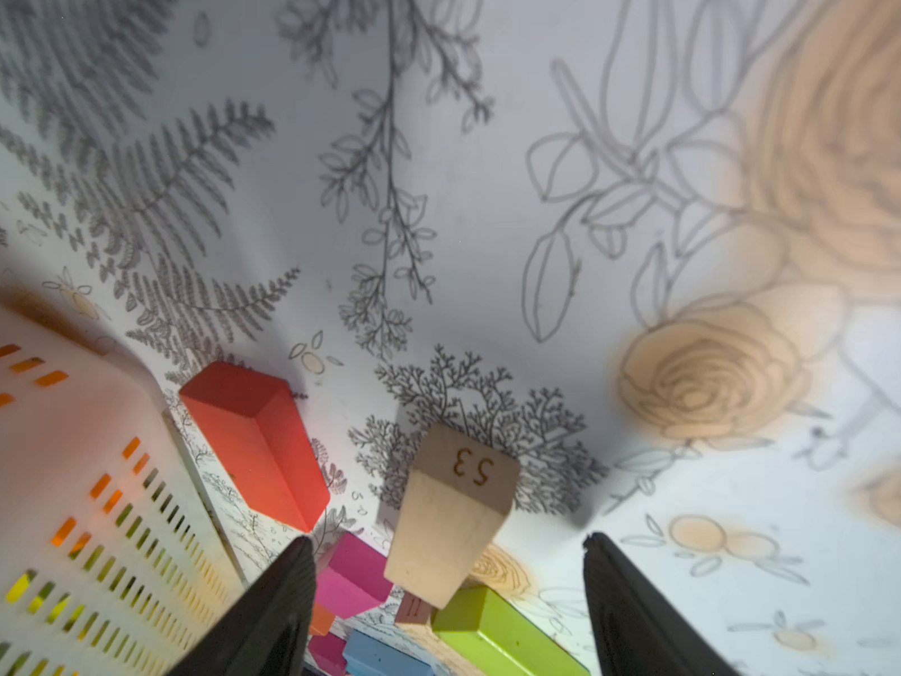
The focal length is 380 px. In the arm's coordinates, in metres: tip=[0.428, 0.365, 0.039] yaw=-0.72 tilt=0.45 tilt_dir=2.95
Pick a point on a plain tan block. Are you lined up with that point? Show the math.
Plain tan block: pixel (460, 484)
Where the gripper would land: (458, 528)
Gap right in the image: about -0.001 m
Gap up in the image: about 0.016 m
Image right, in the arm's axes = (cos(yaw), sin(yaw)) = (cos(-0.72), sin(-0.72)) = (0.752, -0.659)
Image up, in the arm's axes = (-sin(yaw), cos(yaw)) = (0.659, 0.752)
Move = gap right * image right + gap up * image up = -0.001 * (0.752, -0.659) + 0.016 * (0.659, 0.752) = (0.010, 0.013) m
Goal = tip + move = (0.428, 0.365) + (0.010, 0.013) = (0.438, 0.378) m
Length of the move = sqrt(0.010^2 + 0.013^2) = 0.016 m
Lined up (within 0.02 m)? 0.016 < 0.02, so yes
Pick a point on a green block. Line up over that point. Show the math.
Green block: pixel (480, 625)
Where the gripper would land: (458, 528)
Gap right in the image: about 0.009 m
Gap up in the image: about -0.064 m
Image right, in the arm's axes = (cos(yaw), sin(yaw)) = (cos(-0.72), sin(-0.72)) = (0.752, -0.659)
Image up, in the arm's axes = (-sin(yaw), cos(yaw)) = (0.659, 0.752)
Move = gap right * image right + gap up * image up = 0.009 * (0.752, -0.659) + (-0.064) * (0.659, 0.752) = (-0.035, -0.054) m
Goal = tip + move = (0.428, 0.365) + (-0.035, -0.054) = (0.393, 0.311) m
Length of the move = sqrt((-0.035)^2 + (-0.054)^2) = 0.064 m
Lined up before the move (within 0.02 m)? 0.064 >= 0.02, so no
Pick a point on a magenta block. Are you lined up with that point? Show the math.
Magenta block: pixel (352, 585)
Where the gripper would land: (458, 528)
Gap right in the image: about -0.045 m
Gap up in the image: about -0.077 m
Image right, in the arm's axes = (cos(yaw), sin(yaw)) = (cos(-0.72), sin(-0.72)) = (0.752, -0.659)
Image up, in the arm's axes = (-sin(yaw), cos(yaw)) = (0.659, 0.752)
Move = gap right * image right + gap up * image up = -0.045 * (0.752, -0.659) + (-0.077) * (0.659, 0.752) = (-0.085, -0.028) m
Goal = tip + move = (0.428, 0.365) + (-0.085, -0.028) = (0.343, 0.337) m
Length of the move = sqrt((-0.085)^2 + (-0.028)^2) = 0.089 m
Lined up (within 0.02 m)? 0.089 >= 0.02, so no
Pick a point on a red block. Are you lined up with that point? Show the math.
Red block: pixel (239, 402)
Where the gripper would land: (458, 528)
Gap right in the image: about -0.071 m
Gap up in the image: about 0.015 m
Image right, in the arm's axes = (cos(yaw), sin(yaw)) = (cos(-0.72), sin(-0.72)) = (0.752, -0.659)
Image up, in the arm's axes = (-sin(yaw), cos(yaw)) = (0.659, 0.752)
Move = gap right * image right + gap up * image up = -0.071 * (0.752, -0.659) + 0.015 * (0.659, 0.752) = (-0.044, 0.058) m
Goal = tip + move = (0.428, 0.365) + (-0.044, 0.058) = (0.384, 0.423) m
Length of the move = sqrt((-0.044)^2 + 0.058^2) = 0.073 m
Lined up (within 0.02 m)? 0.073 >= 0.02, so no
